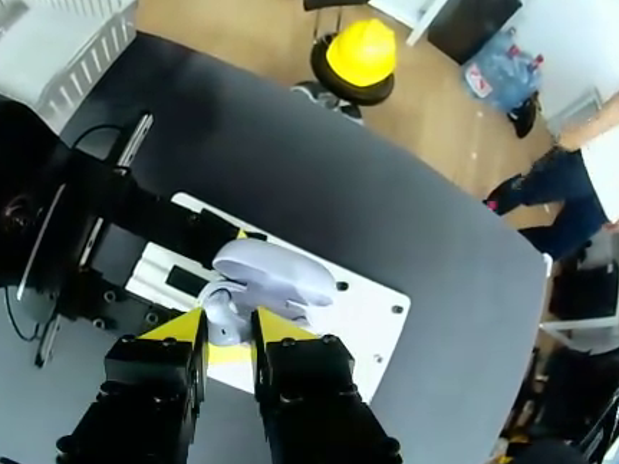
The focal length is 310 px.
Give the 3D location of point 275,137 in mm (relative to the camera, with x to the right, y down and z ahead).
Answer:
(-38, -110, 339)

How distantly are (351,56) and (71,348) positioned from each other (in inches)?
39.31

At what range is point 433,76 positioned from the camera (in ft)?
5.094

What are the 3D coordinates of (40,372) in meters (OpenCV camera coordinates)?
(-0.272, 0.167, 0.205)

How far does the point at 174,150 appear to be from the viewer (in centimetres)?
29.8

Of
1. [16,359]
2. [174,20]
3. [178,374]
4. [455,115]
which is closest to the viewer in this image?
[178,374]

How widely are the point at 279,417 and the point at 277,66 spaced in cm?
142.0

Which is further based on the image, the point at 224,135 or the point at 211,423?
the point at 224,135

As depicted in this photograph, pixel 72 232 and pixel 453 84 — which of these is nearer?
pixel 72 232

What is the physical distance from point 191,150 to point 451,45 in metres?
2.018

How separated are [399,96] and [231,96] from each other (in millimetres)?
1339

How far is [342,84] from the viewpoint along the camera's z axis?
2.931 feet

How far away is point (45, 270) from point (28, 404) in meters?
0.295

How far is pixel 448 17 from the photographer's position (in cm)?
140.5

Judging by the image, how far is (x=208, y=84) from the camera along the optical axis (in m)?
0.325

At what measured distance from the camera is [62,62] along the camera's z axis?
263 mm

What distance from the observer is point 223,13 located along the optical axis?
1206 millimetres

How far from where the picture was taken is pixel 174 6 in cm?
112.8

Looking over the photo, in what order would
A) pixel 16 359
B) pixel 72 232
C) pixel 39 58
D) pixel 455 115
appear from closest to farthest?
1. pixel 72 232
2. pixel 16 359
3. pixel 39 58
4. pixel 455 115

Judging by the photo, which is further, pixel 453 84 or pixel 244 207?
pixel 453 84

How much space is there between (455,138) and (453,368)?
1455 millimetres

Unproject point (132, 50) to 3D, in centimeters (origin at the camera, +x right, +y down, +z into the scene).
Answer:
(-22.3, -24.0, 29.9)

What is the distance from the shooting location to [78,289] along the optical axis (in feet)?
0.319
